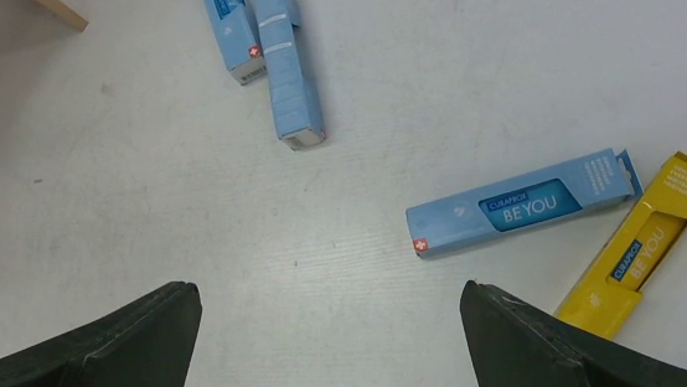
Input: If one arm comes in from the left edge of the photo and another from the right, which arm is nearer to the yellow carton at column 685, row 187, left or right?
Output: Right
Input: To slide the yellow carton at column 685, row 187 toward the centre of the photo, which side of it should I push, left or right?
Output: Right
